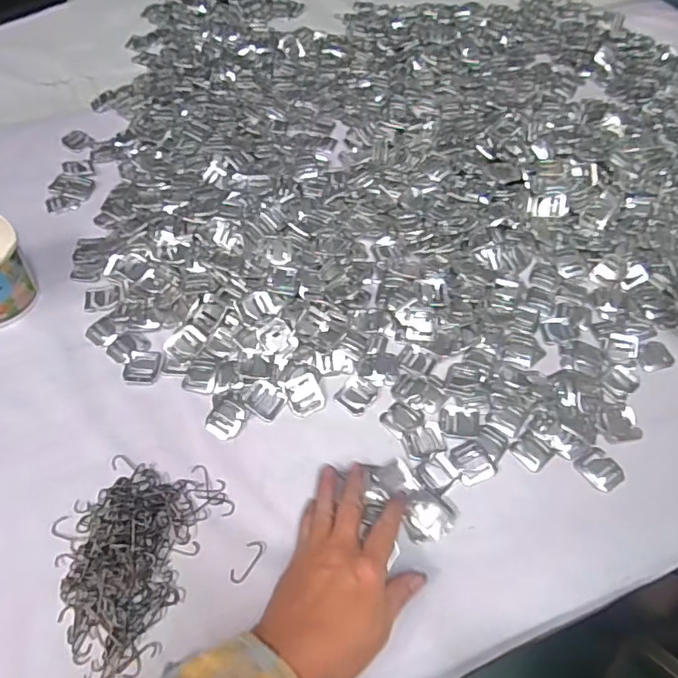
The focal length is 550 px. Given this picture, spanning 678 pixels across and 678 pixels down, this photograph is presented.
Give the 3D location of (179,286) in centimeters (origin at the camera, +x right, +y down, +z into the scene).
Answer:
(-16.0, -5.3, 55.2)

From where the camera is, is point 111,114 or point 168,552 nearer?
point 168,552

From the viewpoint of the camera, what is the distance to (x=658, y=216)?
0.61 meters

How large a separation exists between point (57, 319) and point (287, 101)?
426mm

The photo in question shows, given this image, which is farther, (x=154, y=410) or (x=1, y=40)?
(x=1, y=40)

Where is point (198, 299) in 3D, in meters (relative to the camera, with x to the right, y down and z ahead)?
(-0.137, -0.038, 0.541)

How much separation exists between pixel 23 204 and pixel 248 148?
267 millimetres

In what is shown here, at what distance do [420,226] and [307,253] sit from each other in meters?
0.13

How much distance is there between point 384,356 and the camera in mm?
529

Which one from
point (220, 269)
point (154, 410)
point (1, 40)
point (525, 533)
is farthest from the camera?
point (1, 40)

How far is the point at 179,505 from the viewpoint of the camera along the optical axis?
1.439ft

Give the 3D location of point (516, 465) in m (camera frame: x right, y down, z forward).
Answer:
(0.152, 0.108, 0.473)

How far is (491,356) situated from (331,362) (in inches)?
6.12

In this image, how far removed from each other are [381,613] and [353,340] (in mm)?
250

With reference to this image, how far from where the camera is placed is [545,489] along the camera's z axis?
46.3 cm

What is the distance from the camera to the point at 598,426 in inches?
19.27

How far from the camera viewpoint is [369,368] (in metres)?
0.52

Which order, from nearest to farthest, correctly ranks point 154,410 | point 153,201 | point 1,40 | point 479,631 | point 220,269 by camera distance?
point 479,631 → point 154,410 → point 220,269 → point 153,201 → point 1,40

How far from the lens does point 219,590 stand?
407 millimetres

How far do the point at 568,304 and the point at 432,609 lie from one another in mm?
333

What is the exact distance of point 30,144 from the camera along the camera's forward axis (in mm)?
689

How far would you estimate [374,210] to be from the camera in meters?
0.64

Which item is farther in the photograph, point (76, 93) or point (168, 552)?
point (76, 93)
